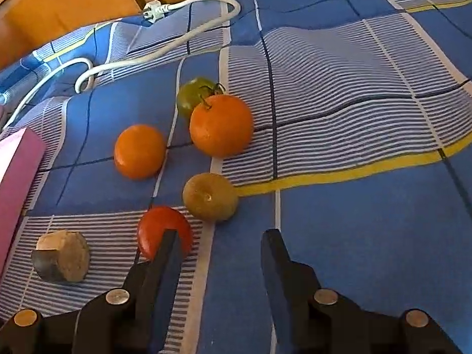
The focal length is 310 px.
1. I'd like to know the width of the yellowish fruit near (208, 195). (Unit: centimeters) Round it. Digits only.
3
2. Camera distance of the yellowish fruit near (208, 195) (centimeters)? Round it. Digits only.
15
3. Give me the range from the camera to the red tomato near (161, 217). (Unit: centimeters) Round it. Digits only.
15
